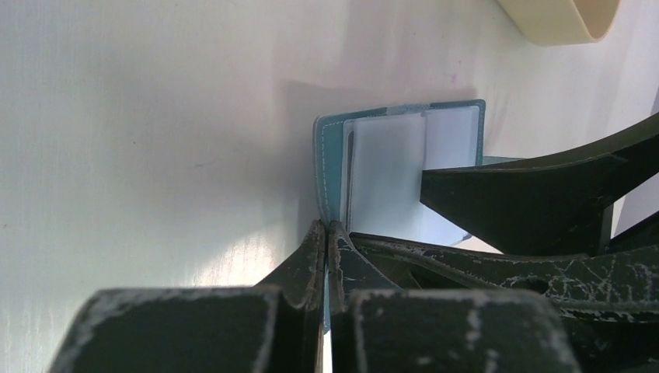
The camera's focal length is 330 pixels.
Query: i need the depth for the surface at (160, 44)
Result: 4.4 in
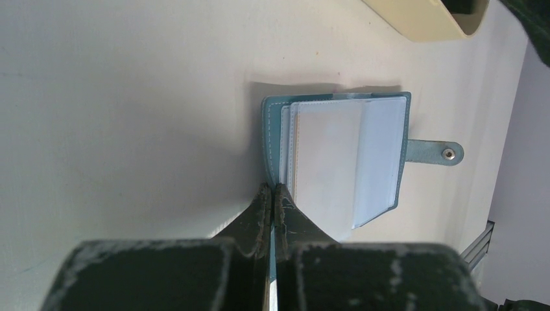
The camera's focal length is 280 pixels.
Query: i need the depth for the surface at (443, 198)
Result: 14.4 in
